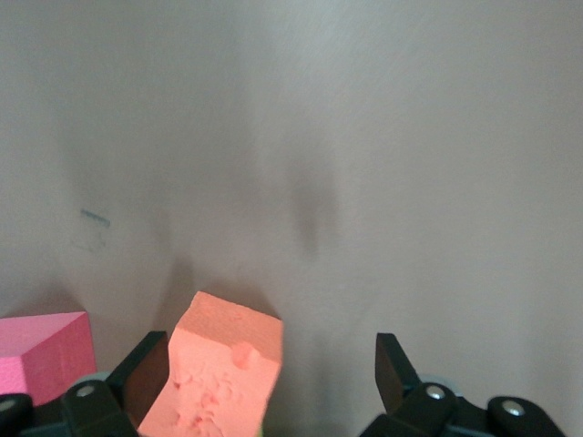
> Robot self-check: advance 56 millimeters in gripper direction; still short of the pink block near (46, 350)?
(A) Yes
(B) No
(B)
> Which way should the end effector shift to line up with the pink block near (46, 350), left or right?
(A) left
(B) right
(A)
